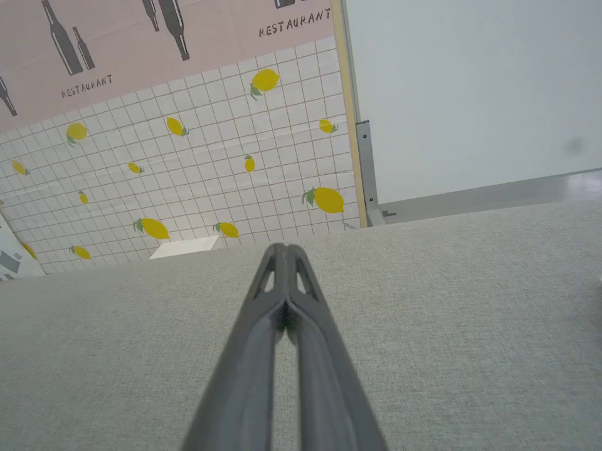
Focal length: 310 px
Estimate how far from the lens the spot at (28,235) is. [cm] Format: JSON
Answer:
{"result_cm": 103.8}
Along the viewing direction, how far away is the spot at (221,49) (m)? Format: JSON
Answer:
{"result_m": 0.742}
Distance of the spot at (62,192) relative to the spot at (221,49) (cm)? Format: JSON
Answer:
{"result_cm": 70.6}
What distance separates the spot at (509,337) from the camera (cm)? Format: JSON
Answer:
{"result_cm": 22.2}
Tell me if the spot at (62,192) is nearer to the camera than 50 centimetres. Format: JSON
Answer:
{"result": false}
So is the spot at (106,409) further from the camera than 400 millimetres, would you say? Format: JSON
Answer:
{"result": false}
